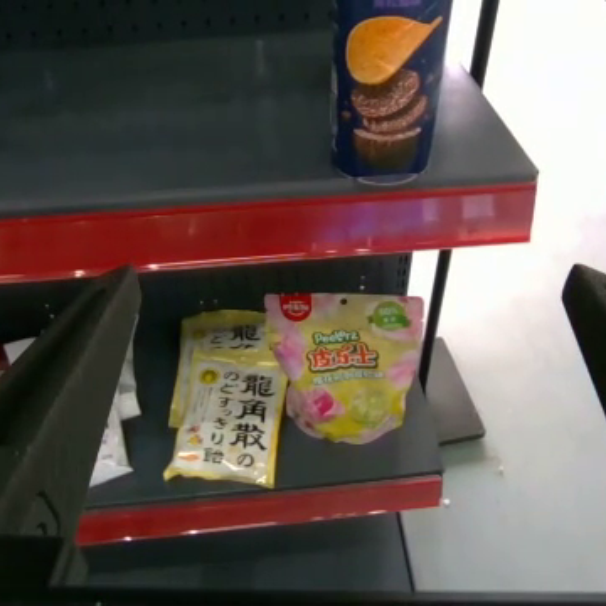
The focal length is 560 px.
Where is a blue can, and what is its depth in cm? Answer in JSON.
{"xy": [388, 31], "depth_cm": 29.4}
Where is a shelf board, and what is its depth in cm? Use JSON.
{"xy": [100, 159], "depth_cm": 39.6}
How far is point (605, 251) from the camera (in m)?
1.789
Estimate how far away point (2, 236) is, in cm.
34.8
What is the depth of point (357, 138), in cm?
34.3
